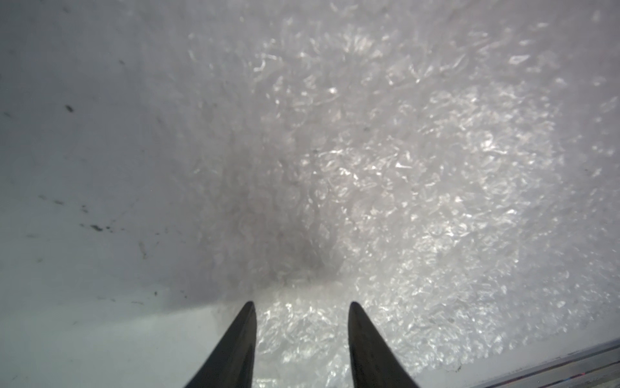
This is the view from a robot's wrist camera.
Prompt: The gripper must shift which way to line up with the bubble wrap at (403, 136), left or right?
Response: right

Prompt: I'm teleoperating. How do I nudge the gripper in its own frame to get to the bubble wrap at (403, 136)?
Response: right 38 millimetres, up 67 millimetres, forward 24 millimetres

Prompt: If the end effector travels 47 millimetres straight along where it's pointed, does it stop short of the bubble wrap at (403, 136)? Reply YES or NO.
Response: NO

